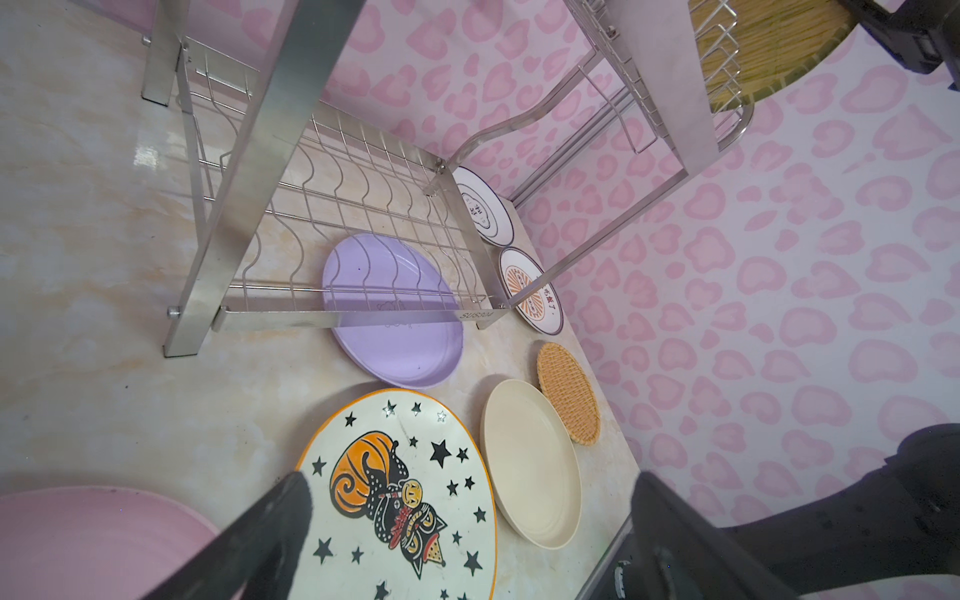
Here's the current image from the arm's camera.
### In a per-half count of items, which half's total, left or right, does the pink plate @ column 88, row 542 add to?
left

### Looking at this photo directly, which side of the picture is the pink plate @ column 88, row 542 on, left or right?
left

